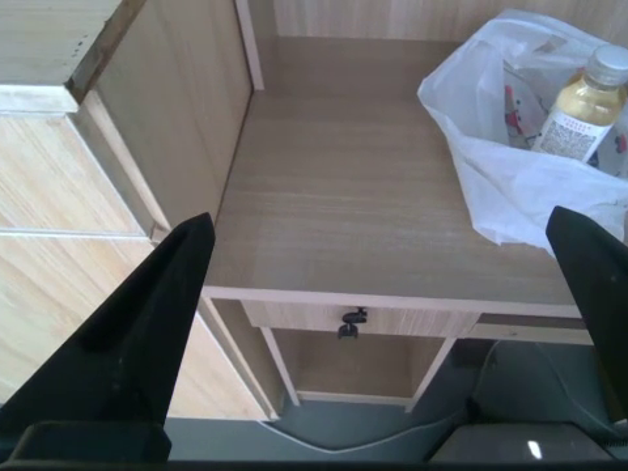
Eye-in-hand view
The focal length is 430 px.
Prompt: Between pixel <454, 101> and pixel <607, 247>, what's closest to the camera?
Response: Pixel <607, 247> is closest.

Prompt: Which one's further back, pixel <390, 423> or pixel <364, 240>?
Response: The farther one is pixel <390, 423>.

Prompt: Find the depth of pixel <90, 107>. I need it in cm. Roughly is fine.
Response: About 28 cm from the camera.

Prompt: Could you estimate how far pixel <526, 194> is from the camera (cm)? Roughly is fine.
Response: I'd say 43 cm.

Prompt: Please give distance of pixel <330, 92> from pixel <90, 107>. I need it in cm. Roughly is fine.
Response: Around 41 cm.

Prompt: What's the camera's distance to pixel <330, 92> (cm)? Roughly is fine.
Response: That's 63 cm.

